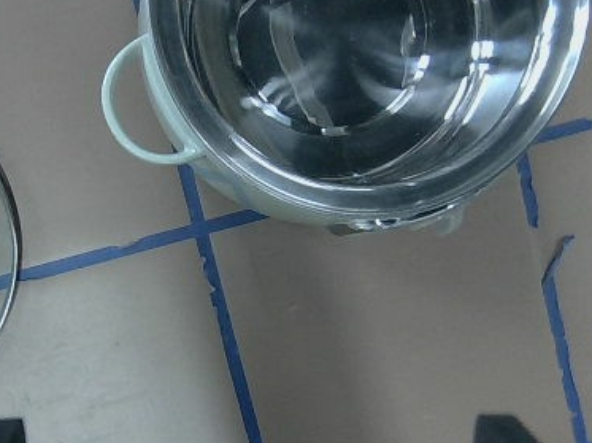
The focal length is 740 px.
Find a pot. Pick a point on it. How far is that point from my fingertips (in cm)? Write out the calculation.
Where the fingertips would meet: at (249, 436), depth: about 15.9 cm
Pot: at (357, 45), depth: about 49.3 cm
Ahead = object depth - fingertip depth = 49.3 - 15.9 = 33.4 cm
Right of the fingertips: about 9.6 cm
Down from the fingertips: about -17.8 cm
Distance = sqrt(ahead^2 + right^2 + down^2) = sqrt(33.4^2 + 9.6^2 + (-17.8)^2) = 39.0 cm
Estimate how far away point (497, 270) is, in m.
0.55
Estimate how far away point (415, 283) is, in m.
0.54
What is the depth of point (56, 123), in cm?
51.8
